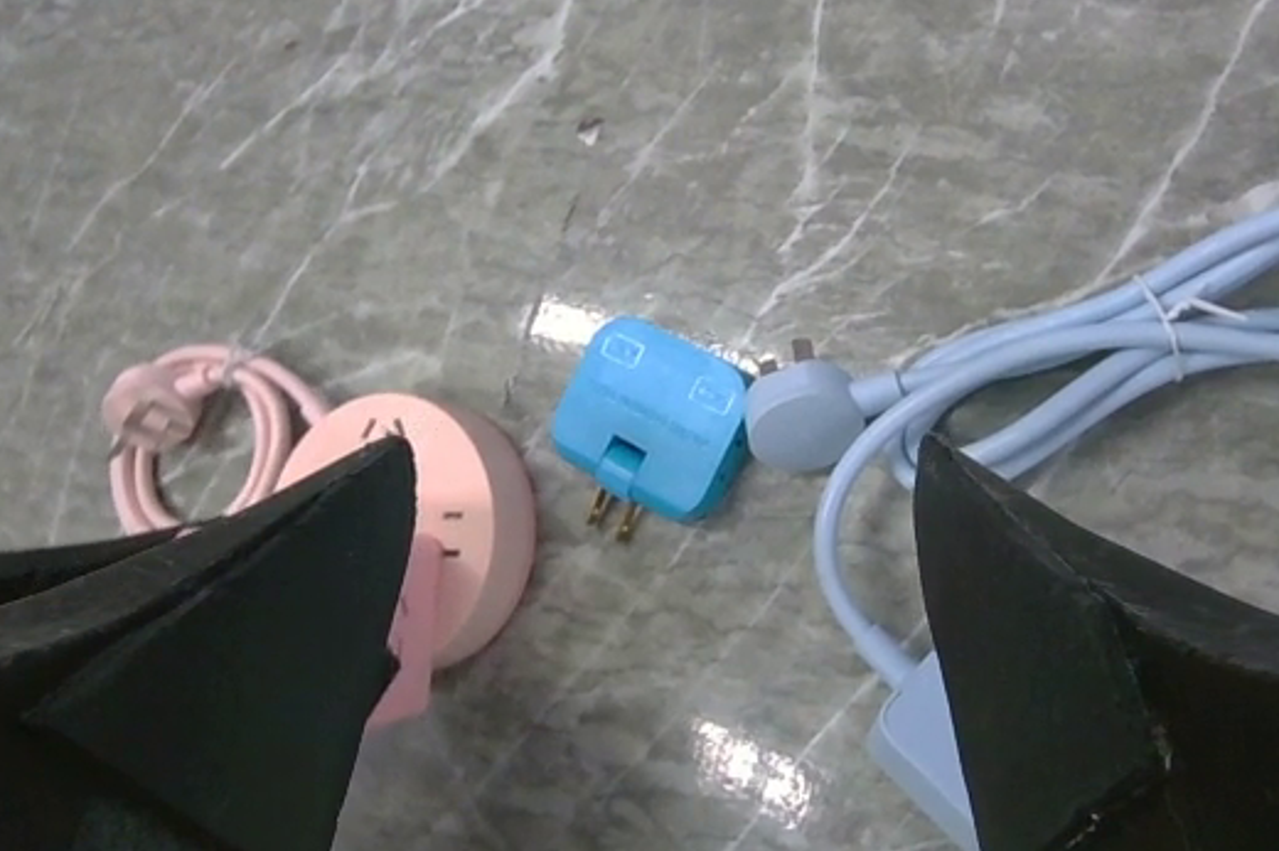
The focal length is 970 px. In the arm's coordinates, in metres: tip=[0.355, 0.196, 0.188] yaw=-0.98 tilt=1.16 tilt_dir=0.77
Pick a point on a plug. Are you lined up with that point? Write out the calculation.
Plug: pixel (650, 421)
Where the gripper would land, going straight down: (894, 529)
Error right in the picture ≈ -0.076 m
Error up in the picture ≈ 0.037 m
Picture right, in the arm's axes = (cos(yaw), sin(yaw)) = (cos(-0.98), sin(-0.98)) = (0.557, -0.830)
Picture up, in the arm's axes = (-sin(yaw), cos(yaw)) = (0.830, 0.557)
Move = error right × picture right + error up × picture up = -0.076 × (0.557, -0.830) + 0.037 × (0.830, 0.557) = (-0.012, 0.084) m
Goal = tip + move = (0.355, 0.196) + (-0.012, 0.084) = (0.343, 0.280) m
Length of the move = √((-0.012)² + 0.084²) = 0.085 m
Lined up (within 0.02 m)? 0.085 ≥ 0.02, so no
